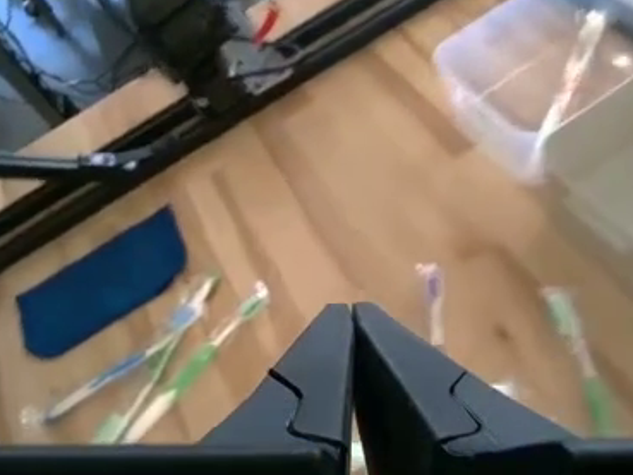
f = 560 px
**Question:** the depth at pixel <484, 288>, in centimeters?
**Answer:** 45.4 cm

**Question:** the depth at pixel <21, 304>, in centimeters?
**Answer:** 60.2 cm

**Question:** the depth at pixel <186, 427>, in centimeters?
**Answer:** 46.7 cm

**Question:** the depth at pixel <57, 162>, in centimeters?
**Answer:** 58.4 cm

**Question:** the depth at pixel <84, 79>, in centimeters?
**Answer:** 224.4 cm

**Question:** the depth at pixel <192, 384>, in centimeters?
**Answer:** 48.7 cm

